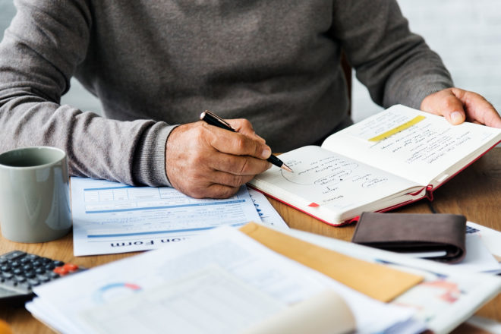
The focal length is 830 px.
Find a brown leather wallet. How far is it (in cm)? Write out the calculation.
Pixel: (414, 234)
Edges: (356, 228), (464, 238)
Size in the image = √((464 − 356)² + (238 − 228)²) = 108 px
Actual size ≈ 10.3 cm
Depth = focal length × actual size / size in the image = 830 × 10.3 / 108 = 79.2 cm
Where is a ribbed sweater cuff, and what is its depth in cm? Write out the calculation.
Pixel: (152, 157)
Edges: (146, 184), (159, 123)
Size in the image = √((159 − 146)² + (184 − 123)²) = 62 px
Actual size ≈ 7.1 cm
Depth = focal length × actual size / size in the image = 830 × 7.1 / 62 = 95.0 cm
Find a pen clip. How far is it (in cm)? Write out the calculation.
Pixel: (216, 119)
Edges: (202, 112), (236, 130)
Size in the image = √((236 − 202)² + (130 − 112)²) = 38 px
Actual size ≈ 4.4 cm
Depth = focal length × actual size / size in the image = 830 × 4.4 / 38 = 96.1 cm
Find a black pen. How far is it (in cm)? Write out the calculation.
Pixel: (227, 126)
Edges: (202, 112), (291, 171)
Size in the image = √((291 − 202)² + (171 − 112)²) = 107 px
Actual size ≈ 12.2 cm
Depth = focal length × actual size / size in the image = 830 × 12.2 / 107 = 94.6 cm
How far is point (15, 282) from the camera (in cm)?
73.7
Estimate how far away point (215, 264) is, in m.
0.71
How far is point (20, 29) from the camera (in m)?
1.08
